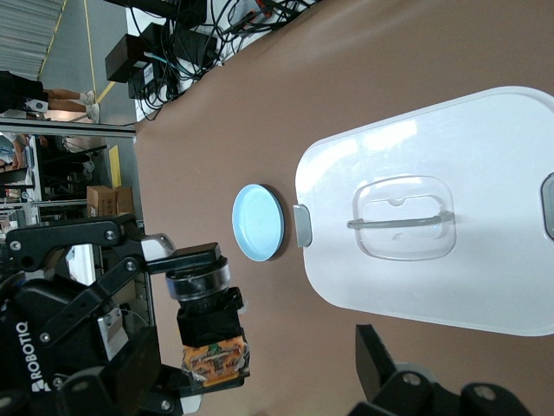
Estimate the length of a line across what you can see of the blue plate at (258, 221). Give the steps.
Actual size ≈ 18.5 cm
Edges: (257, 185), (257, 261)
Apparent size = 261 − 185 = 76 px
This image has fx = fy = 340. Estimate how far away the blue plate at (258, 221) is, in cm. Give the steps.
Distance from the camera = focal length × actual size / apparent size = 340 × 18.5 / 76 = 82.8 cm
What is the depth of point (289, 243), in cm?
75.0
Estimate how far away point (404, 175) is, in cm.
38.5
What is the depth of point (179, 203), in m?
1.120
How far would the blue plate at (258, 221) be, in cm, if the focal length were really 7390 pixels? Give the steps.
Distance from the camera = focal length × actual size / apparent size = 7390 × 18.5 / 76 = 1798.9 cm
